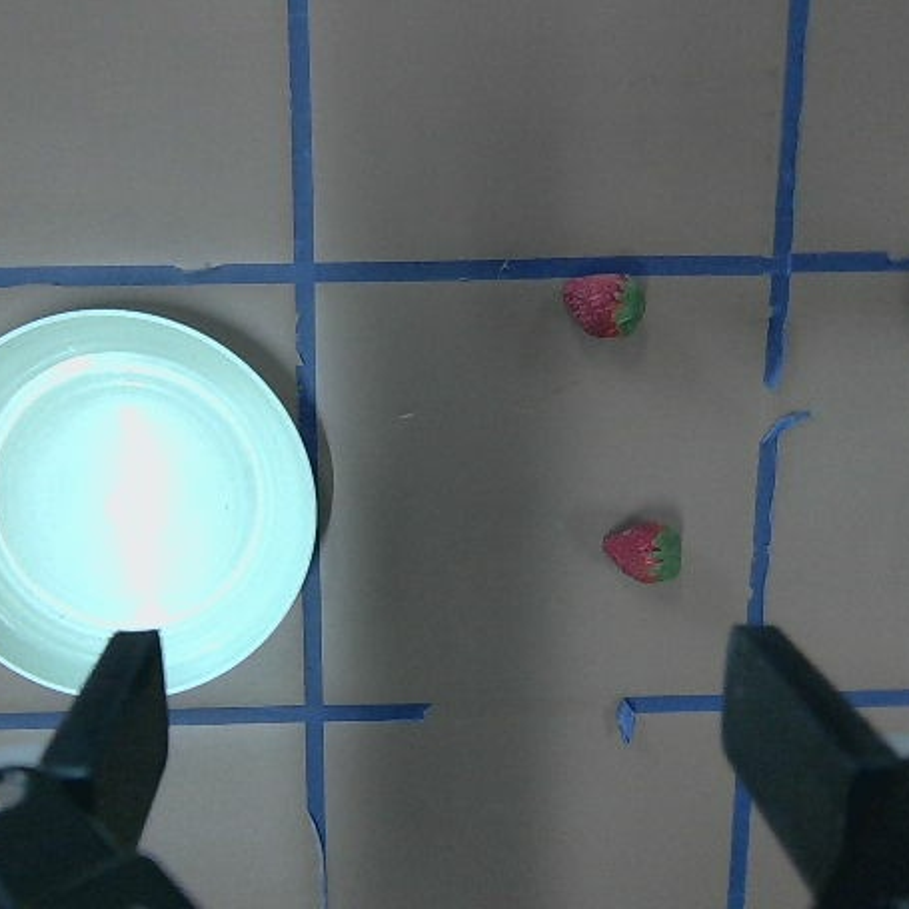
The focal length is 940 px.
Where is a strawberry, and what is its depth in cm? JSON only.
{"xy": [606, 300], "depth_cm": 43.7}
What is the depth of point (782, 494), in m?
0.489
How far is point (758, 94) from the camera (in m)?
0.449
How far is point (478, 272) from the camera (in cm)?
46.4
